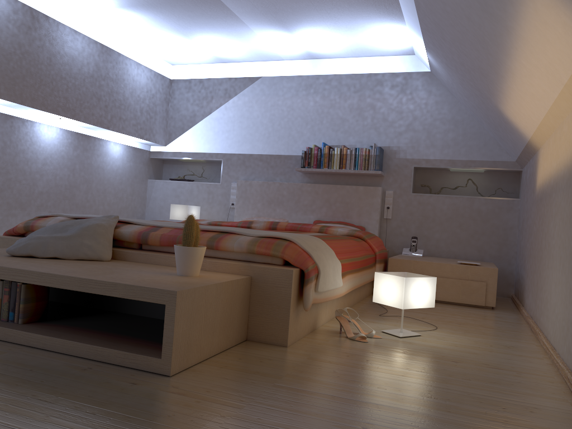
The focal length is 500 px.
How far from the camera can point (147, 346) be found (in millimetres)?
1927

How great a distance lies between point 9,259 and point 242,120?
3786 millimetres

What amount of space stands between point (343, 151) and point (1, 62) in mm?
3157

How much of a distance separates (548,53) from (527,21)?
183 millimetres

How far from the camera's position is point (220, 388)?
168 cm

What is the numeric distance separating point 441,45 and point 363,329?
2.33 meters

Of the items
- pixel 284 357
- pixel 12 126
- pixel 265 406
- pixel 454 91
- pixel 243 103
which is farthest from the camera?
pixel 243 103

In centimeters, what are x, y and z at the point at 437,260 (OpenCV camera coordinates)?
(134, 41, 436)

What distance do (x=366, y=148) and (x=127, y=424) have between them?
4109 mm

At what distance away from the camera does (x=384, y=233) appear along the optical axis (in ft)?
16.9

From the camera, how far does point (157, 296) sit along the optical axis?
1786 mm

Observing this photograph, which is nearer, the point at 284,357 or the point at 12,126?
the point at 284,357

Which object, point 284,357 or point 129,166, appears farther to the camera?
point 129,166

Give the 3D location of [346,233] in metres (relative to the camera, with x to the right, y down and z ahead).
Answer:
(0.50, 0.16, 4.17)

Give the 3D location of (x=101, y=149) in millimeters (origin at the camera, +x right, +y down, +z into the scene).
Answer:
(-2004, -709, 5393)

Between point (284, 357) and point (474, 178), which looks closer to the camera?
point (284, 357)

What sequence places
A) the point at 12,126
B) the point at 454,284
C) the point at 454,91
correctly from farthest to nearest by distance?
1. the point at 454,91
2. the point at 12,126
3. the point at 454,284

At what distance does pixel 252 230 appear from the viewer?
2838 millimetres

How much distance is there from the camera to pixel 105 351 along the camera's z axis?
1.86 meters

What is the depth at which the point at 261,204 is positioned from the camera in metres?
5.54

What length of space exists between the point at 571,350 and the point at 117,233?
2280 millimetres

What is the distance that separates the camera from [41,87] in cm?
432

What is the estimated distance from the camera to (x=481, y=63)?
324cm
